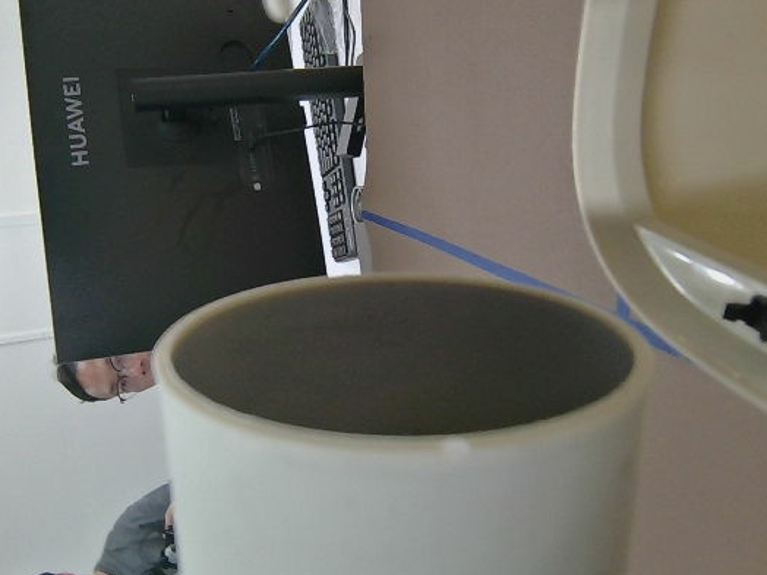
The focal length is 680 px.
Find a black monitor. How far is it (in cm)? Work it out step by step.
Location: (177, 209)
Endpoints: (34, 144), (302, 115)
Apparent size = sqrt((302 - 34)^2 + (144 - 115)^2) = 270 px
Physical size ≈ 31.4 cm
Depth = focal length * physical size / apparent size = 680 * 31.4 / 270 = 79.1 cm
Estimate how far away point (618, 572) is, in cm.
13.1
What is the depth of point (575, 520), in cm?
10.1
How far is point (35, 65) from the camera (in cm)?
76.0
